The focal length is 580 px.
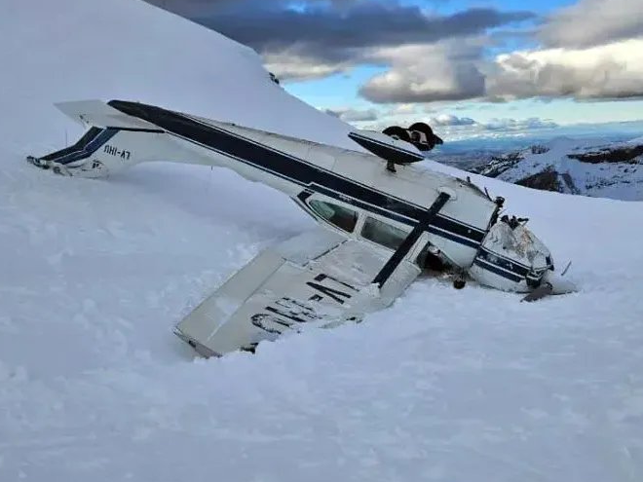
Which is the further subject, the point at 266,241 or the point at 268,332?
the point at 266,241

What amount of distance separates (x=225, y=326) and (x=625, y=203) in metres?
16.8

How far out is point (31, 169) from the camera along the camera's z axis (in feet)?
46.4

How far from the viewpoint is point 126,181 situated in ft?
47.5

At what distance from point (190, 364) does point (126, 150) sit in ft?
25.6

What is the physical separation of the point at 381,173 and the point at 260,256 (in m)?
3.24

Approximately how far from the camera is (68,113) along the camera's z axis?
13877 millimetres

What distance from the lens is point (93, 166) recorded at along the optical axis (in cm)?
1402

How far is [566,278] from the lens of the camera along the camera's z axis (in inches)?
446

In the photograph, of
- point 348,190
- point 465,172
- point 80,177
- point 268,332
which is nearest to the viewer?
point 268,332

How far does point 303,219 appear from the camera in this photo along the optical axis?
14517mm

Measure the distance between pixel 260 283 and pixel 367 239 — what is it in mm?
2964

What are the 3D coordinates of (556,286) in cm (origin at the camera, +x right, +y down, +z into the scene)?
(440, 86, 1075)

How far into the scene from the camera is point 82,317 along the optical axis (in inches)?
323

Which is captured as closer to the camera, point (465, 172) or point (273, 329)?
point (273, 329)

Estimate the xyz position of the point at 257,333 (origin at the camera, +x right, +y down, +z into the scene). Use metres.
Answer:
(-0.85, 1.23, 7.83)

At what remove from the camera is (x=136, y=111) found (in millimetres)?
13340

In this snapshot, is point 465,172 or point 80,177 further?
point 465,172

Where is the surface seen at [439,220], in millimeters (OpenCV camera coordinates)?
(2234, -385, 10928)

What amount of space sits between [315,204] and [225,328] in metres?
4.41

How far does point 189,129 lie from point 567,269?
8441mm

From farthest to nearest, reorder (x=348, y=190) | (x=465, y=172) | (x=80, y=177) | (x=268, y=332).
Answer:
(x=465, y=172), (x=80, y=177), (x=348, y=190), (x=268, y=332)

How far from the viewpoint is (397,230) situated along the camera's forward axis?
11.1 metres
